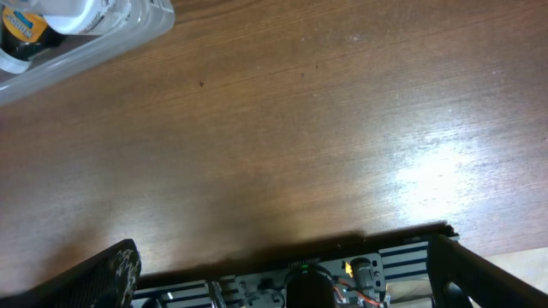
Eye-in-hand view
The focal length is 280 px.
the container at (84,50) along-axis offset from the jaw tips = 26 centimeters
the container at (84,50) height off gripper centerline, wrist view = 5 centimeters up
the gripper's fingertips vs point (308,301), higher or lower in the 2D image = higher
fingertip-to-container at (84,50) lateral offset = 21 centimeters left
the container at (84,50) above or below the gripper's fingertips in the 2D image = above
